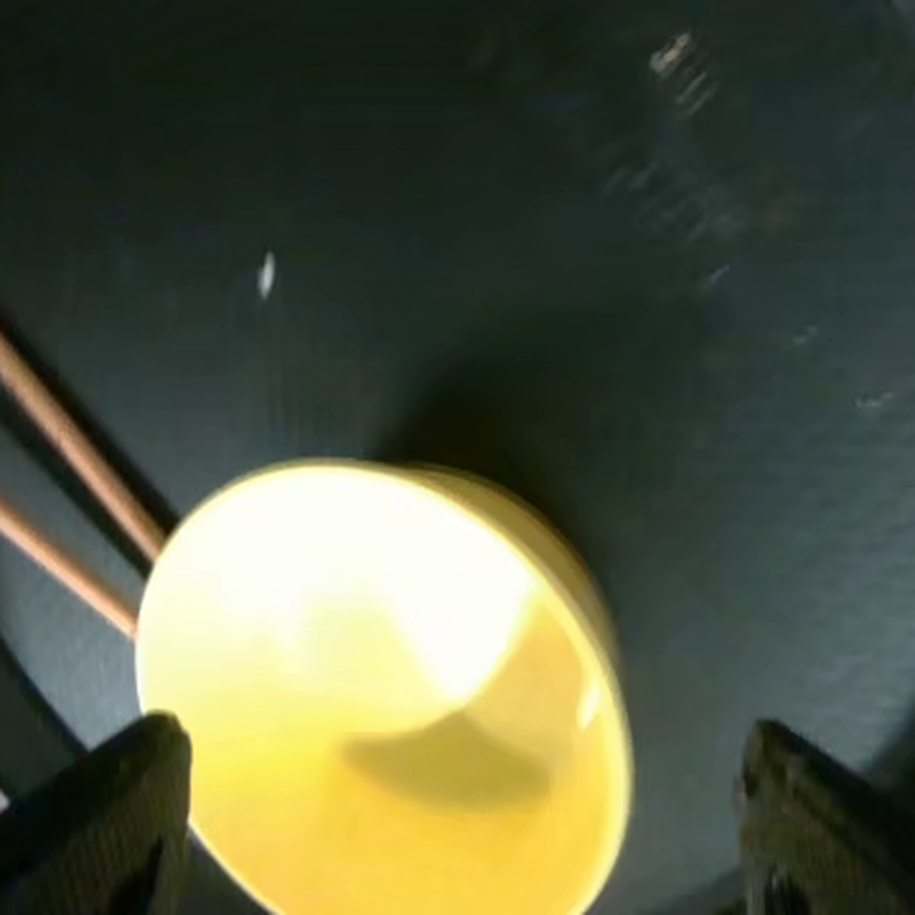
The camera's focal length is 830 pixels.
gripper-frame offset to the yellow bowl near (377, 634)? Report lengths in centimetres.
Left: 2.2 cm; down: 6.5 cm; forward: 11.0 cm

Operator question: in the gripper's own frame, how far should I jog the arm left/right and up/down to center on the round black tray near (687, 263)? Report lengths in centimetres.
Right: 4.9 cm; up: 3.5 cm

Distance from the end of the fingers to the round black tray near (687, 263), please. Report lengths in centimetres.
12.3 cm

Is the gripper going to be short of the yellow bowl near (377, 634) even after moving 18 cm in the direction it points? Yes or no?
No

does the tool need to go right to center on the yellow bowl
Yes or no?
No

